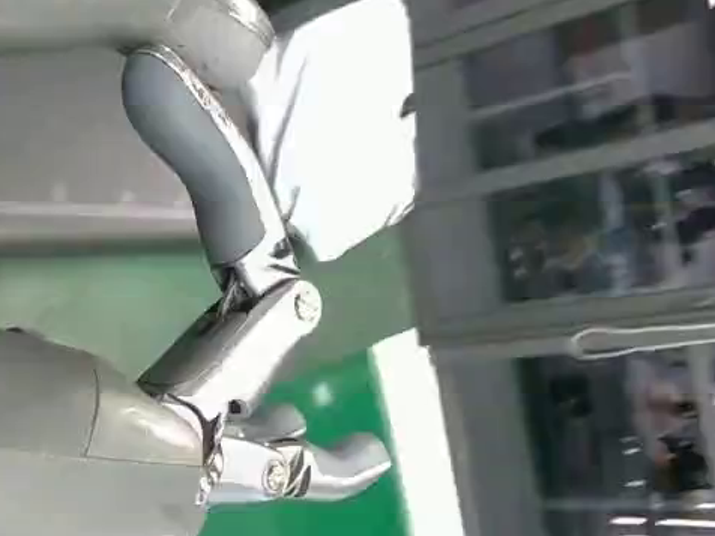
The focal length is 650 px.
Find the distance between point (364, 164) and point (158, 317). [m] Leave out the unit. 0.26
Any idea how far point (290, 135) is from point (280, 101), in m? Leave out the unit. 0.03
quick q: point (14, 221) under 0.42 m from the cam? Yes.
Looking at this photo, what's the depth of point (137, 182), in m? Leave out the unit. 0.38
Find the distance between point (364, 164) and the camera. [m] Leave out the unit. 0.60
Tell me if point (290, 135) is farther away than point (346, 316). No.
